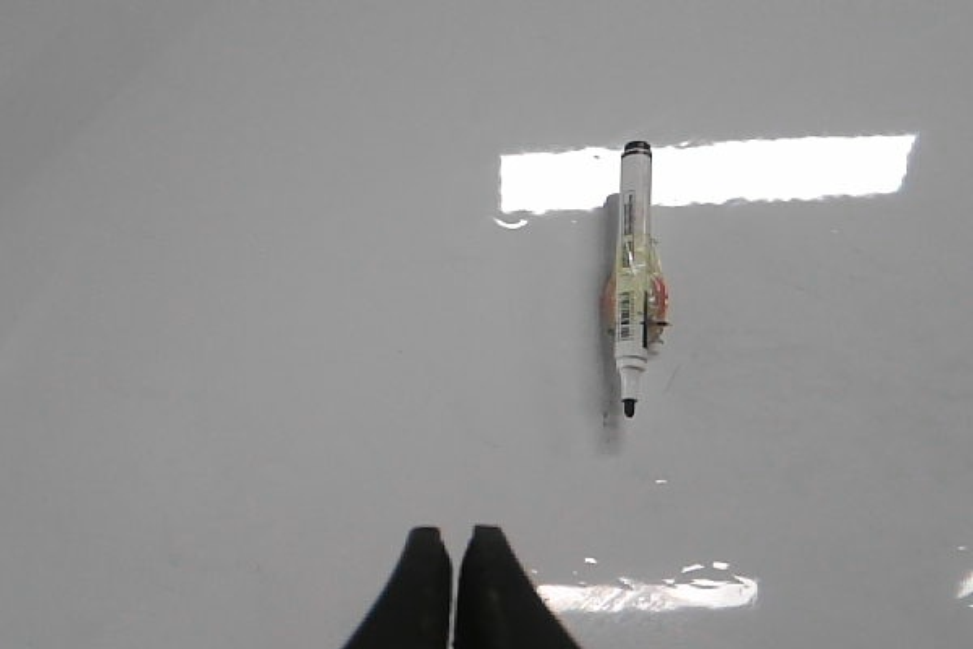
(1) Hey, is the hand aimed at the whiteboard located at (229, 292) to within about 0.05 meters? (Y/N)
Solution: N
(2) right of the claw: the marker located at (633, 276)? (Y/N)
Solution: Y
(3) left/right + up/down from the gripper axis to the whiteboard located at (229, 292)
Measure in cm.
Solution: Move 10.5 centimeters to the left and 3.4 centimeters down.
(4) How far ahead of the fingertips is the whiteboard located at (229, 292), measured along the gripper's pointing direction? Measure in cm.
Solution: Approximately 27.7 centimeters.
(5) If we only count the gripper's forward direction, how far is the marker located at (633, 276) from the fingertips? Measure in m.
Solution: About 0.256 meters, forward only.
